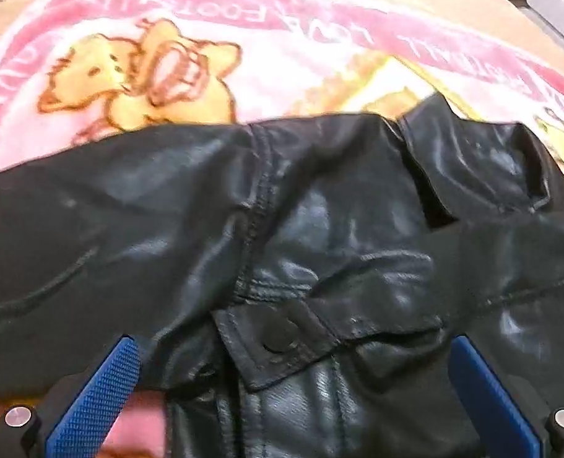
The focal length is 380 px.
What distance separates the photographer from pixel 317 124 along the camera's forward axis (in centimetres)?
27.2

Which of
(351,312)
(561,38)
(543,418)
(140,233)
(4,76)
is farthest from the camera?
(561,38)

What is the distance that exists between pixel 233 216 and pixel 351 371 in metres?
0.102

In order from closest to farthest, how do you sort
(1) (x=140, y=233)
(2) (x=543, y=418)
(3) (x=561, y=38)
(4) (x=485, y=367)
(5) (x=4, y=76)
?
(2) (x=543, y=418) < (4) (x=485, y=367) < (1) (x=140, y=233) < (5) (x=4, y=76) < (3) (x=561, y=38)

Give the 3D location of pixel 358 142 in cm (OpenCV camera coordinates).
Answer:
(5.6, -6.4, 27.2)

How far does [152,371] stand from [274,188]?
122 millimetres

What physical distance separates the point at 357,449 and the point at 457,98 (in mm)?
406

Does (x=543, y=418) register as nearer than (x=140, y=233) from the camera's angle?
Yes

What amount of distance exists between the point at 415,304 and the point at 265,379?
0.279ft

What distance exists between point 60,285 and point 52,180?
0.081 m

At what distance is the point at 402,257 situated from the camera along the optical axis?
0.198 m

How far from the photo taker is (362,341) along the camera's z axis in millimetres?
165

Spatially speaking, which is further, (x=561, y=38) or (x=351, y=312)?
(x=561, y=38)

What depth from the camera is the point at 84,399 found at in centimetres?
7.6

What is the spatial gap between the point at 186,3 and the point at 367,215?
1.288 feet

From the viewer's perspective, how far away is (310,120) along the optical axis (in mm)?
276

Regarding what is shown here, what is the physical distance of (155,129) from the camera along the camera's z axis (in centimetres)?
24.9

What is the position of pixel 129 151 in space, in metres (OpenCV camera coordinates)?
(-0.099, -0.050, 0.232)

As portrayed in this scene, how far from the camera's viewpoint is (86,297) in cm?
16.7

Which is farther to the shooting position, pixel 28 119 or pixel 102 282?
pixel 28 119

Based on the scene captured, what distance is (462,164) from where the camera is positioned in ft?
0.932

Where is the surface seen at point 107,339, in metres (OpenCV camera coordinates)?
(-0.078, 0.049, 0.153)

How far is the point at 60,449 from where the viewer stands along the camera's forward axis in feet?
0.199
